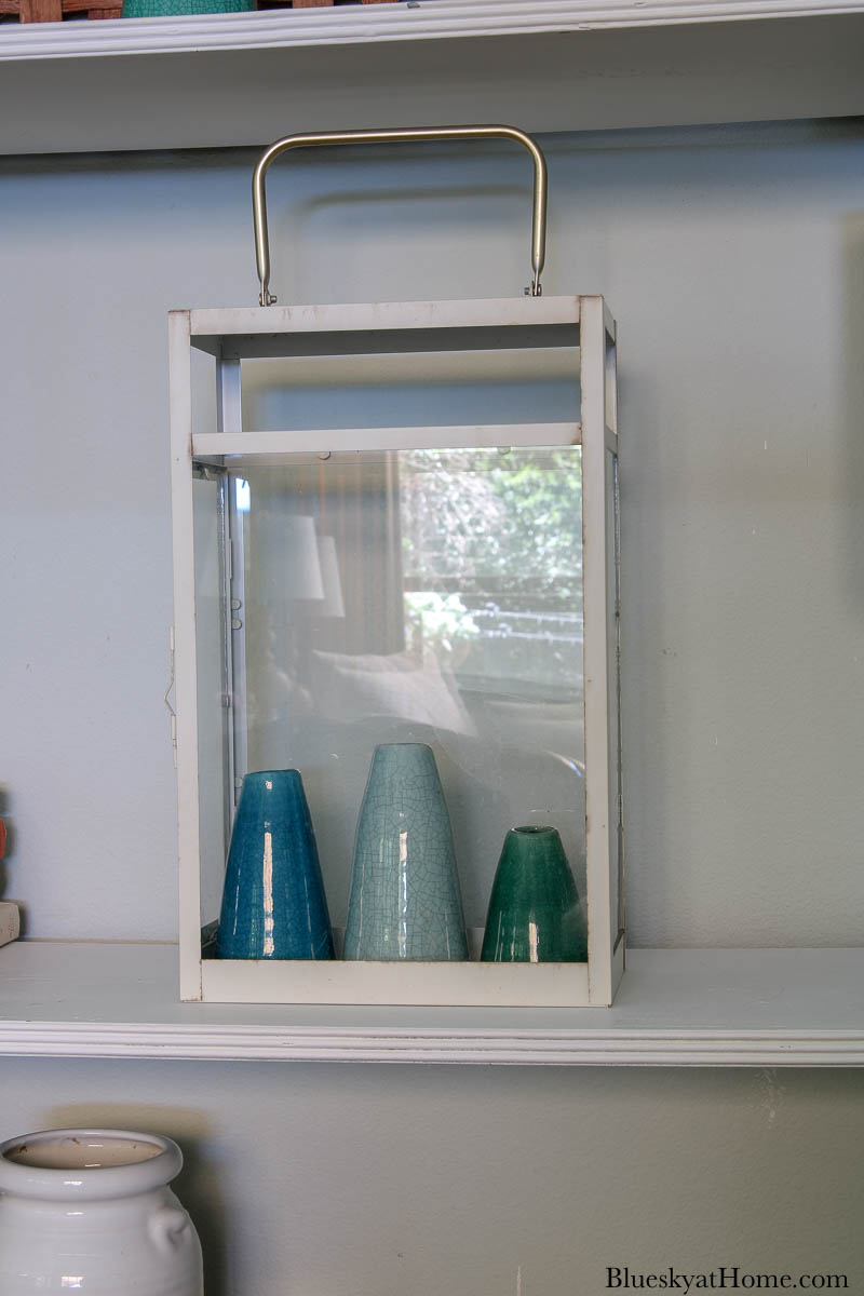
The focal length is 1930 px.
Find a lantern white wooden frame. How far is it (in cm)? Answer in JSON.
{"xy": [599, 613], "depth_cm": 106.5}
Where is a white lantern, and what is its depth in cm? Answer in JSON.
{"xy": [403, 601], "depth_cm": 114.2}
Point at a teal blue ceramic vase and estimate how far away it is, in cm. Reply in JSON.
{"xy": [404, 864], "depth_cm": 109.7}
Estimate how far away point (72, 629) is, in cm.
125.5
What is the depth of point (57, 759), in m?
1.258
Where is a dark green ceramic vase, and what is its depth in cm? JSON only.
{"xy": [534, 903], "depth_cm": 108.3}
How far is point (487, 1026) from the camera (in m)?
1.022
